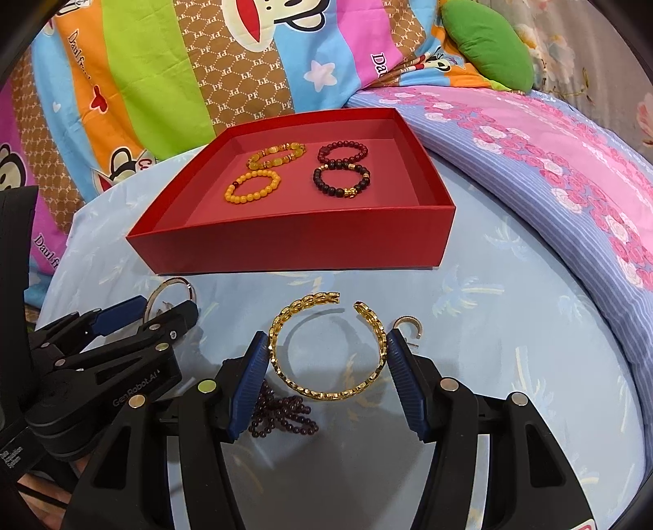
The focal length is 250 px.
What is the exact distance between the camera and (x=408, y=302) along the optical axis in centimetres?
14.9

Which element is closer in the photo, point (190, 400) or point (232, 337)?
point (190, 400)

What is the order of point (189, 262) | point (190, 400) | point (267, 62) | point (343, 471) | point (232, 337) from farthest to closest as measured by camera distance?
point (267, 62) → point (189, 262) → point (232, 337) → point (343, 471) → point (190, 400)

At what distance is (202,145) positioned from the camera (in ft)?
1.182

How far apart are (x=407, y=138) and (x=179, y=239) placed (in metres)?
0.229

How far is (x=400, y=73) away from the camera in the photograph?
0.383 m

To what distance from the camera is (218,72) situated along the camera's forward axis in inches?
11.04

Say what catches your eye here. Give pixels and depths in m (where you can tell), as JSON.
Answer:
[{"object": "gold chain cuff", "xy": [327, 394]}, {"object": "pink flowered blanket", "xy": [571, 184]}, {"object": "red box", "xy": [294, 249], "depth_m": 0.157}, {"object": "green cushion", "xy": [486, 45]}, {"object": "dark bead strand", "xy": [286, 416]}, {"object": "gold hoop earring", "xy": [408, 326]}]

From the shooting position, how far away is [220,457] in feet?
0.163

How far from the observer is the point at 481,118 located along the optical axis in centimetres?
26.3

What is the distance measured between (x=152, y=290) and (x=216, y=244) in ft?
0.307

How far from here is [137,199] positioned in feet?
1.063

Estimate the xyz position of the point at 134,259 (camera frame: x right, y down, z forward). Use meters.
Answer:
(-0.217, -0.017, 0.222)

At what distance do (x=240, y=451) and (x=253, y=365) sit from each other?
0.062 metres

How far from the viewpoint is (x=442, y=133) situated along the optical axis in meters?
0.233

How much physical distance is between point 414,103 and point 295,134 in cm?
19.3

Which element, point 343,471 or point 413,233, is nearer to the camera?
point 343,471

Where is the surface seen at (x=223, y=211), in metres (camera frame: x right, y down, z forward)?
(-0.107, -0.064, 0.240)
